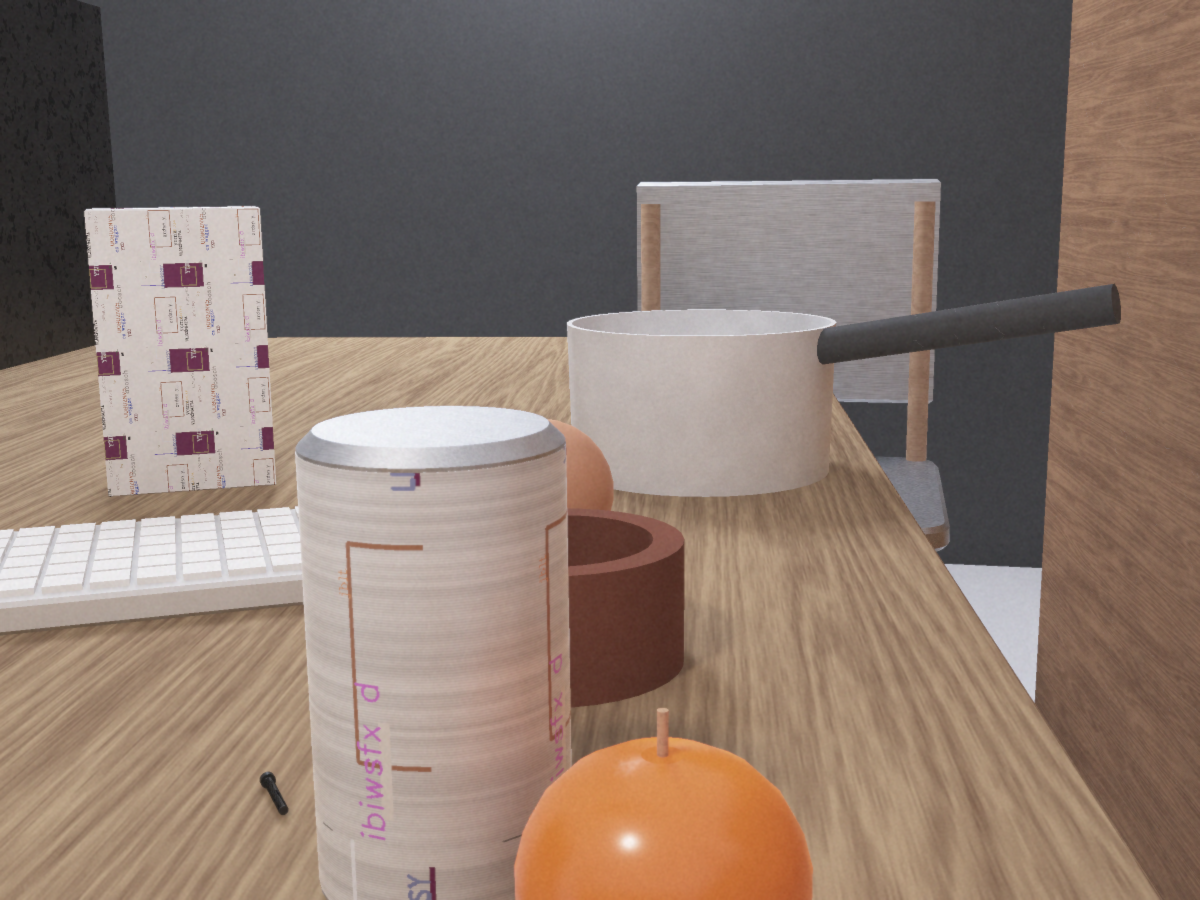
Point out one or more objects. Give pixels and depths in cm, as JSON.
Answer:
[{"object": "can", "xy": [433, 644], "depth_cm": 30.5}, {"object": "pot", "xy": [759, 384], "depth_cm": 77.4}]

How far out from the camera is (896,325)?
770 millimetres

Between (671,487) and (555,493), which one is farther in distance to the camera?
(671,487)

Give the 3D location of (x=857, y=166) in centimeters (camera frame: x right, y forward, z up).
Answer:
(55.8, 288.6, 61.5)

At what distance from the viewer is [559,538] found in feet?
1.060

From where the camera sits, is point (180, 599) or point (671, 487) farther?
point (671, 487)

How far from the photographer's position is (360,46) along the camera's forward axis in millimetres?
3059

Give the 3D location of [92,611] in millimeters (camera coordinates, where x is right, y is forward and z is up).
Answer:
(-213, 559, -68)

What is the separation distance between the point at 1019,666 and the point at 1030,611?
13.04 inches

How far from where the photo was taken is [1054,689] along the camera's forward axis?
1604mm

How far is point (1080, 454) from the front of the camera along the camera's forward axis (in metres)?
1.498

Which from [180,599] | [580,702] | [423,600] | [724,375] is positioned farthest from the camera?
[724,375]

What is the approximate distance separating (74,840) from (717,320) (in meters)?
0.629

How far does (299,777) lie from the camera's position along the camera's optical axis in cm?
41.4

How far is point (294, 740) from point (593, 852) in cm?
20.4

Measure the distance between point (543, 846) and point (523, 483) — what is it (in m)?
0.081

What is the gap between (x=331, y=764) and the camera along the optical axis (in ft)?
1.054

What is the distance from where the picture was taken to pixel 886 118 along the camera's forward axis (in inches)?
112.39
